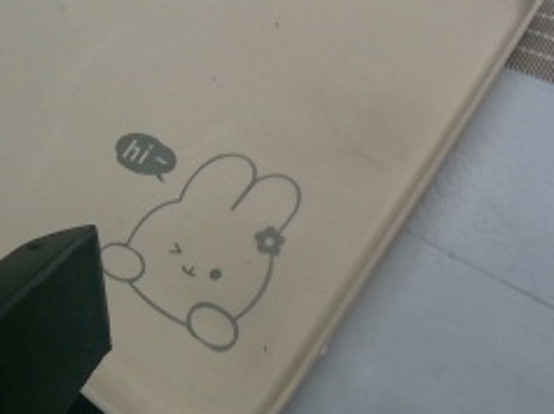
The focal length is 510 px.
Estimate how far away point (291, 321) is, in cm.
18.1
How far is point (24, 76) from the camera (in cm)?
25.6
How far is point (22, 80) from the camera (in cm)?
25.4
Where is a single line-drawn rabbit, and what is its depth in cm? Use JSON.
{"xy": [197, 253], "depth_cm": 19.7}
